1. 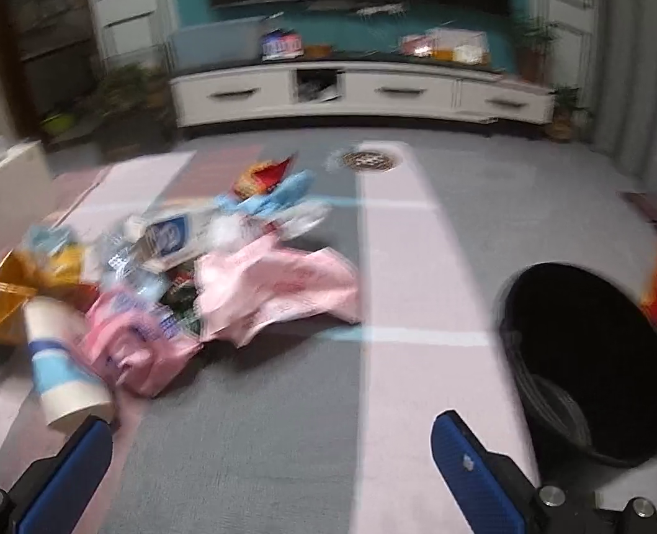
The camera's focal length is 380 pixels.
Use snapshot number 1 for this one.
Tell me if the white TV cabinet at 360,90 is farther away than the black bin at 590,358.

Yes

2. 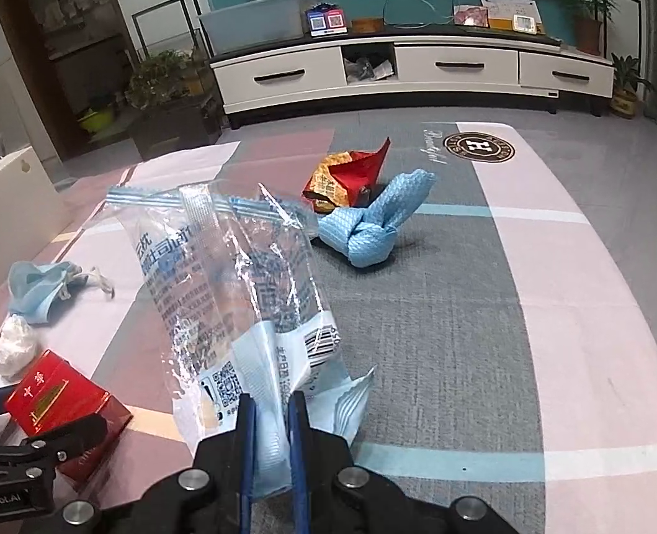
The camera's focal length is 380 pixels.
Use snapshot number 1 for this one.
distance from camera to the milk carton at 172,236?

The milk carton at 172,236 sits about 11.5 inches away.

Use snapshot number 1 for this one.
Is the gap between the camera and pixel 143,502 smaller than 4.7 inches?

No

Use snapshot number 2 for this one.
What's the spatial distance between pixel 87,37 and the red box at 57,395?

Approximately 143.9 inches.

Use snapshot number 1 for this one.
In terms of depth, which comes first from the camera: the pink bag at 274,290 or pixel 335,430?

I'd say pixel 335,430.

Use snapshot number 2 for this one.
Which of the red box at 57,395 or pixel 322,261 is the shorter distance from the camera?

It looks like the red box at 57,395 is nearer.

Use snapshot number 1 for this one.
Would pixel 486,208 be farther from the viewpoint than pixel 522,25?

No

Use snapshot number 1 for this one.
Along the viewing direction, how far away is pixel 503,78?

Around 70.1 inches.

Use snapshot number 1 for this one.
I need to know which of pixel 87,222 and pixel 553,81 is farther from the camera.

The more distant is pixel 553,81.

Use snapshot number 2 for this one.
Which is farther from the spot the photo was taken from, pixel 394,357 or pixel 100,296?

Pixel 100,296 is more distant.

